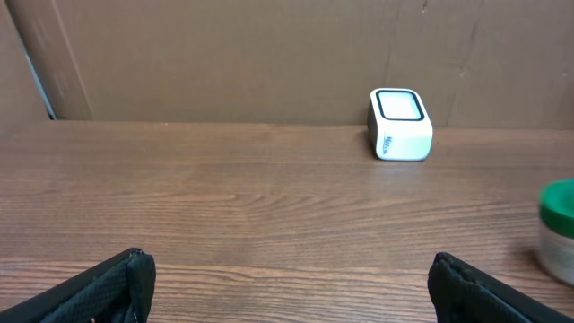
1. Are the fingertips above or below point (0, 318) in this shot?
Above.
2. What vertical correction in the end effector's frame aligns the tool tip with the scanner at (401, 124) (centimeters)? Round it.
Down 8 centimeters.
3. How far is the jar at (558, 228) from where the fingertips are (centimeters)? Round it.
30 centimeters.
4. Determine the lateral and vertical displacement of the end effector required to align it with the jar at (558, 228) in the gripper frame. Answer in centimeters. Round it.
Right 25 centimeters / down 10 centimeters.
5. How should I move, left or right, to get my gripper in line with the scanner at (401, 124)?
Right.
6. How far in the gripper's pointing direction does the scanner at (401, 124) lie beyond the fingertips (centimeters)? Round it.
38 centimeters.
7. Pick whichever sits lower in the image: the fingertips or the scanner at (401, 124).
The fingertips.
